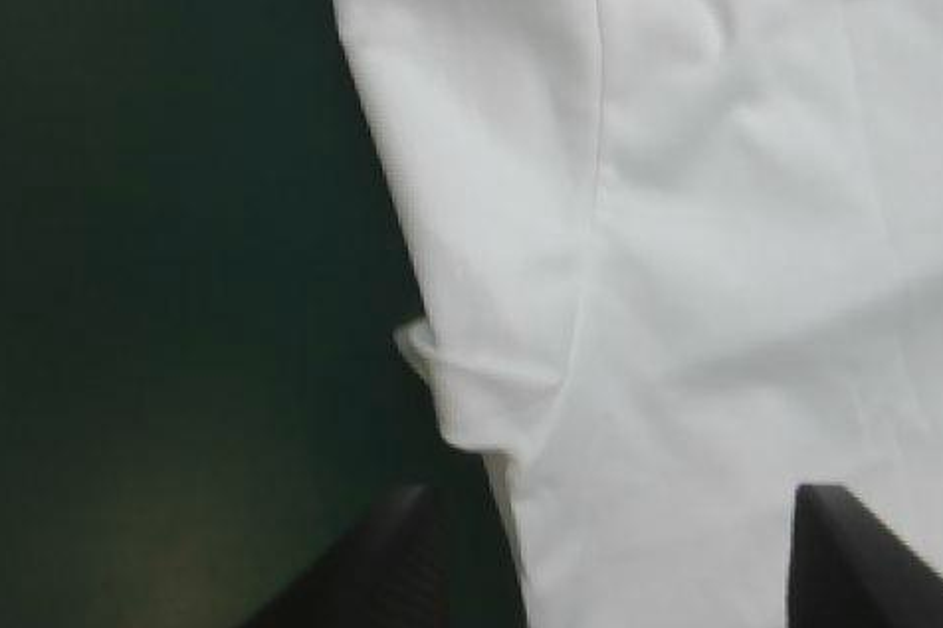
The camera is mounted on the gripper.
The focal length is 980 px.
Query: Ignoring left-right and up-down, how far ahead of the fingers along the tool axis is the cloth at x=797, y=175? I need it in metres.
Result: 0.182 m
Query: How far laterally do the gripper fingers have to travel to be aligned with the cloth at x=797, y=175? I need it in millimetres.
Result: right 54 mm
